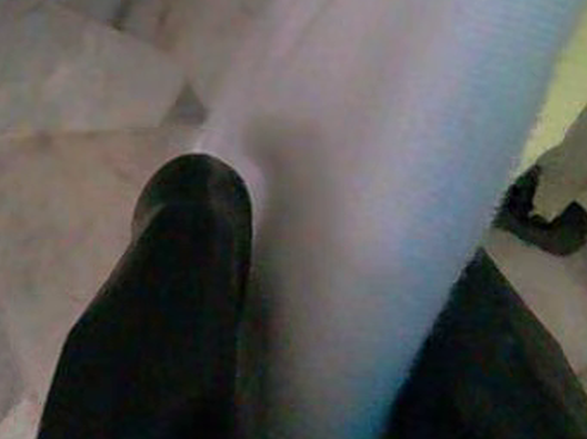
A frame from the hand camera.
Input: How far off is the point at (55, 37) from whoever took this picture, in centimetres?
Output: 79.2
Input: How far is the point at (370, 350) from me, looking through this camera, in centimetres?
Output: 6.3
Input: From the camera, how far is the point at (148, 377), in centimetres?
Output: 5.8
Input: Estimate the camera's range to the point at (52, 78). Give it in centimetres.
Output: 78.0
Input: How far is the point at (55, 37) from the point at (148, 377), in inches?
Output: 32.1
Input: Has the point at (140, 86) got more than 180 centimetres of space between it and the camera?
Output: No.
